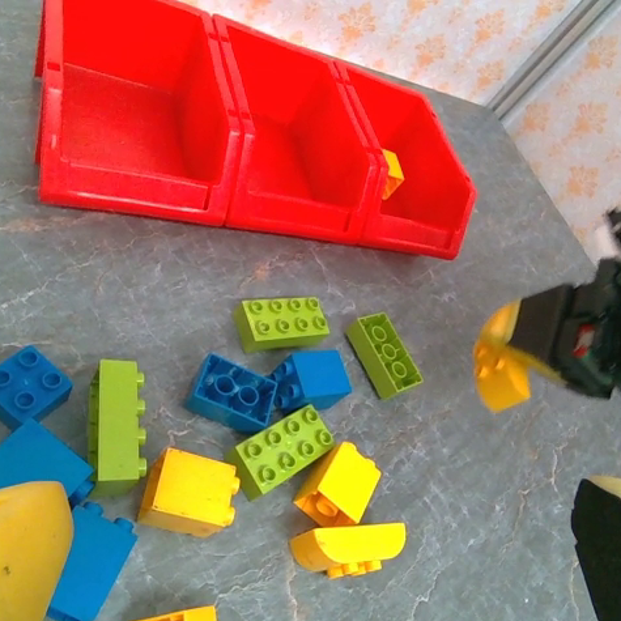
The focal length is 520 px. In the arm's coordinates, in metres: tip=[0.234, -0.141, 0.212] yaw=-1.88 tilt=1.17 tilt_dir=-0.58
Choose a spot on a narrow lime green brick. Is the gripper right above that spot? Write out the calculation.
Narrow lime green brick: at (269, 323)
Where the gripper would land: (107, 610)
Error right in the picture ≈ 0.071 m
Error up in the picture ≈ 0.179 m
Picture right, in the arm's axes = (cos(yaw), sin(yaw)) = (cos(-1.88), sin(-1.88)) = (-0.304, -0.953)
Picture up, in the arm's axes = (-sin(yaw), cos(yaw)) = (0.953, -0.304)
Move = error right * picture right + error up * picture up = 0.071 * (-0.304, -0.953) + 0.179 * (0.953, -0.304) = (0.149, -0.122) m
Target = tip + move = (0.234, -0.141) + (0.149, -0.122) = (0.383, -0.263) m
Distance to move = sqrt(0.149^2 + (-0.122)^2) = 0.193 m
Lined up (within 0.02 m)? 0.193 >= 0.02, so no
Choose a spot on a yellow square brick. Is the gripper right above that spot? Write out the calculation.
Yellow square brick: at (191, 489)
Where the gripper would land: (107, 610)
Error right in the picture ≈ 0.029 m
Error up in the picture ≈ 0.055 m
Picture right, in the arm's axes = (cos(yaw), sin(yaw)) = (cos(-1.88), sin(-1.88)) = (-0.304, -0.953)
Picture up, in the arm's axes = (-sin(yaw), cos(yaw)) = (0.953, -0.304)
Move = error right * picture right + error up * picture up = 0.029 * (-0.304, -0.953) + 0.055 * (0.953, -0.304) = (0.044, -0.044) m
Target = tip + move = (0.234, -0.141) + (0.044, -0.044) = (0.278, -0.185) m
Distance to move = sqrt(0.044^2 + (-0.044)^2) = 0.062 m
Lined up (within 0.02 m)? 0.062 >= 0.02, so no
